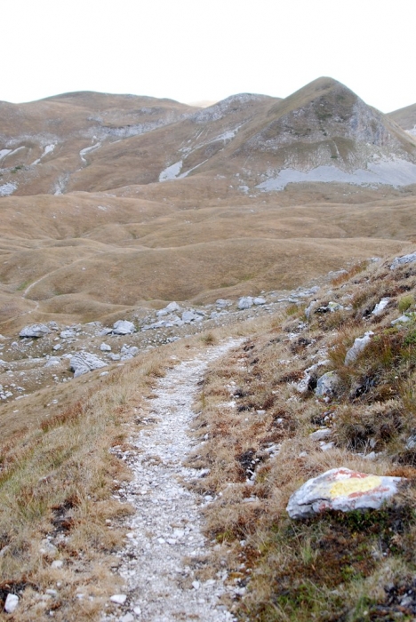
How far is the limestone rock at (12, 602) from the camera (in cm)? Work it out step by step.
Endpoints: (13, 594), (8, 613)
Physical span ≈ 26.5 cm
Span in pixels = √((13 - 8)² + (613 - 594)²) = 20 px
Focal length ≈ 440 px
Distance from the camera = focal length · physical span / span in pixels = 440 · 26.5 / 20 = 583.0 cm
